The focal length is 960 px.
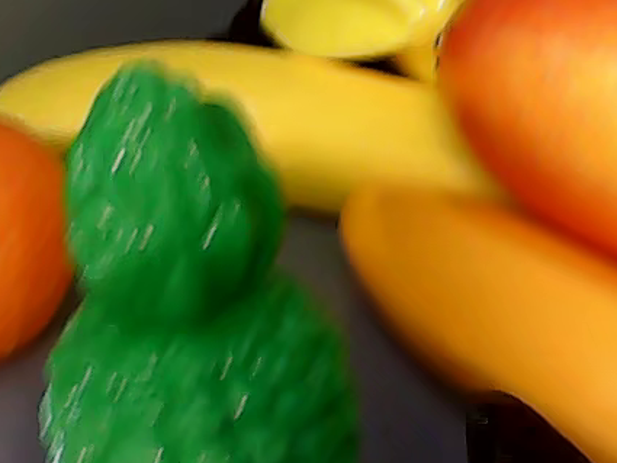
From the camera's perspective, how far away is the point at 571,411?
135 millimetres

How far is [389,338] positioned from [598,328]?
0.164ft

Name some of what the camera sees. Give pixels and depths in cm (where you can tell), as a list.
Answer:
- yellow fruit (568,344)
- pineapple (198,373): 10.3 cm
- banana (308,116): 20.0 cm

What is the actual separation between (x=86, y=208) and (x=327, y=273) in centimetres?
9.7

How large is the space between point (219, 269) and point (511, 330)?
0.06m

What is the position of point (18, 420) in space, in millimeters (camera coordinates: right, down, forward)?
(-51, 33, 167)

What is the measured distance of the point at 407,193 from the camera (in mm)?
175

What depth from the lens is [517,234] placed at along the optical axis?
15.2cm

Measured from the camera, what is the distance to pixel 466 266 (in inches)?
6.01

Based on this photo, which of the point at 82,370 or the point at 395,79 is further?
the point at 395,79

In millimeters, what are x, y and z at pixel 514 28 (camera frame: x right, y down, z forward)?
(33, -32, 149)

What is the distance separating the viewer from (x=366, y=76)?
20.8 centimetres

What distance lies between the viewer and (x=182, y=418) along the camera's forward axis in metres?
0.10

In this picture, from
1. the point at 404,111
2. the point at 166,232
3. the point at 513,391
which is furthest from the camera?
the point at 404,111

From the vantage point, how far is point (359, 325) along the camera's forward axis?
18.1cm

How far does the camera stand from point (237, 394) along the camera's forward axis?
0.339 feet

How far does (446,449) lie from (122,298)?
0.249 ft
